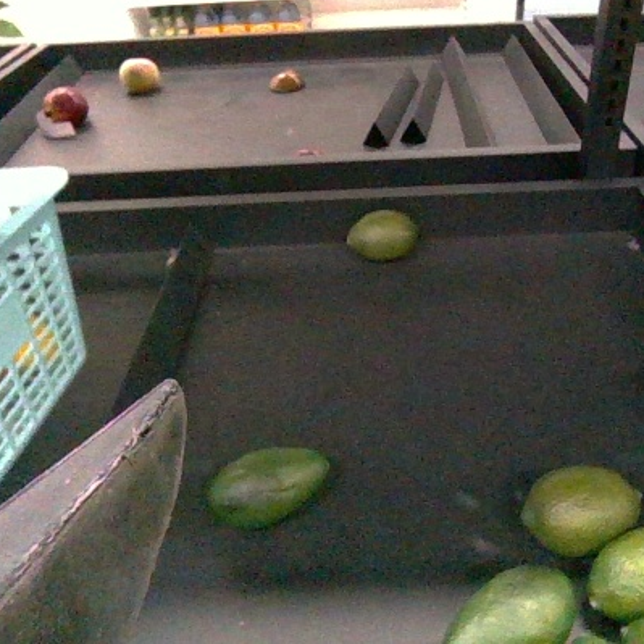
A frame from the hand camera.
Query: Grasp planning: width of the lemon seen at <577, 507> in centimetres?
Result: 8.0 cm
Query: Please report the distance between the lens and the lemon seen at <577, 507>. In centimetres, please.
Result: 47.5 cm
